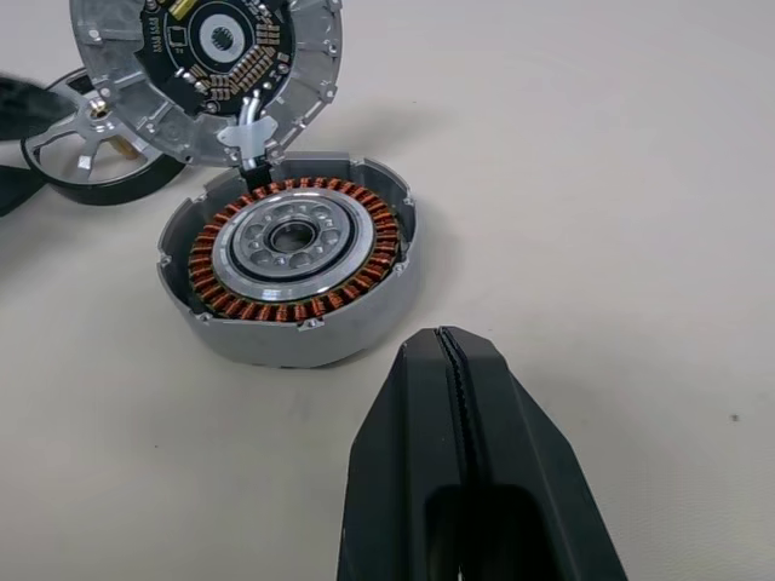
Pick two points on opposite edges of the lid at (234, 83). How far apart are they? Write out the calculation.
True span ~ 8.7 cm
Opposite edges: (93, 83), (334, 83)
Span in the image = 334 - 93 = 241 px
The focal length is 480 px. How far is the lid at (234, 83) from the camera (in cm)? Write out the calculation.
Depth = focal length * true span / span in the image = 480 * 8.7 / 241 = 17.3 cm
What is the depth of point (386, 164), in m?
0.236
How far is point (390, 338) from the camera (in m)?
0.173
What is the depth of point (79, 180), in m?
0.225
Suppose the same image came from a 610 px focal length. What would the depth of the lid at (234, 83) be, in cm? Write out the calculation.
Depth = focal length * true span / span in the image = 610 * 8.7 / 241 = 22.0 cm
